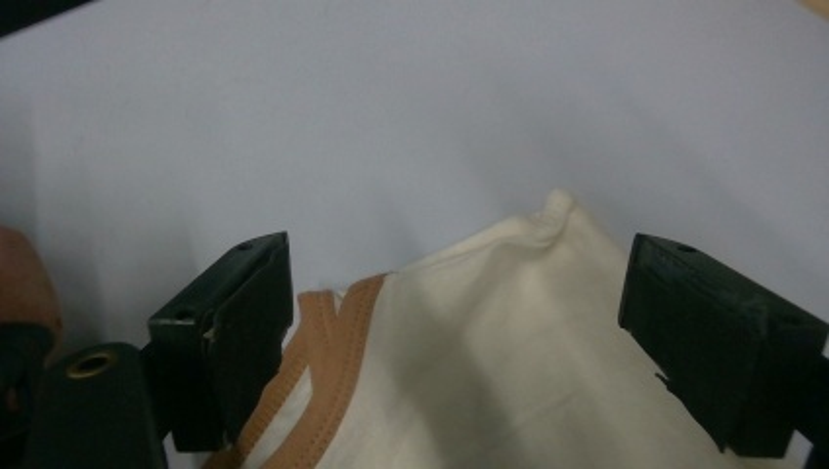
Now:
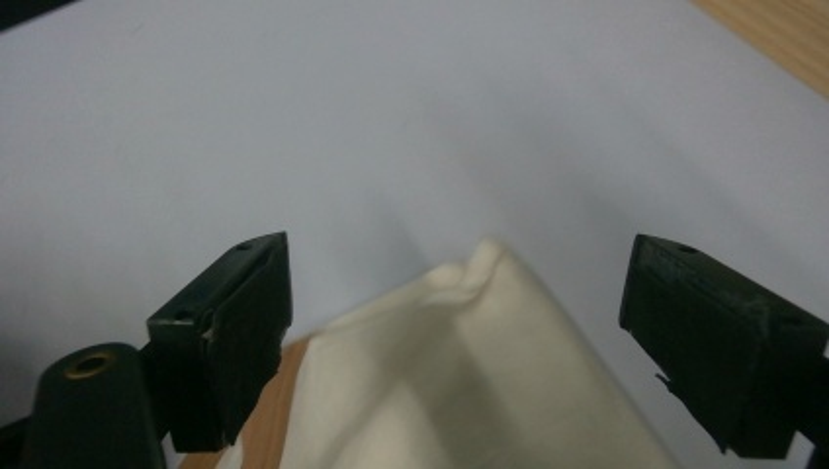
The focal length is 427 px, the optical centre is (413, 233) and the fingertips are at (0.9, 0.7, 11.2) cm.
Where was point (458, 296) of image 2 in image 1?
[532, 242]
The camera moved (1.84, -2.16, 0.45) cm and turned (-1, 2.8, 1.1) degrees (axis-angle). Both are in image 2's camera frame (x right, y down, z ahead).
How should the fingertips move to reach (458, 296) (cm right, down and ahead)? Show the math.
Match in image 1: (532, 242)
Lens distortion: small
With the camera's turn undone = (532, 242) rotated by (1, -2.8, -1.1) degrees = (510, 232)
Disparity in y = 232 - 296 = -64 px
Pixels from centre = 232 - 233 = -1 px
Depth = (focal length × move down - pixels from centre × move ahead) / disparity = (427 × (-2.16) - (-1) × 0.45) / (-64) = (-922.32 - (-0.45)) / (-64) = -921.87 / (-64) = 14.4 cm
Right of the camera = (x - centre x) × depth / focal length = (458 - 413) × 14.4 / 427 = 1.5 cm
Down from the camera = (y - centre y) × depth / focal length = (296 - 233) × 14.4 / 427 = 2.1 cm
Offset = (right, down, depth) - fingertips = (1.5, 2.1, 14.4) - (0.9, 0.7, 11.2) = (0.6, 1.4, 3.2) cm
Would the fingertips close on that exact spot? no
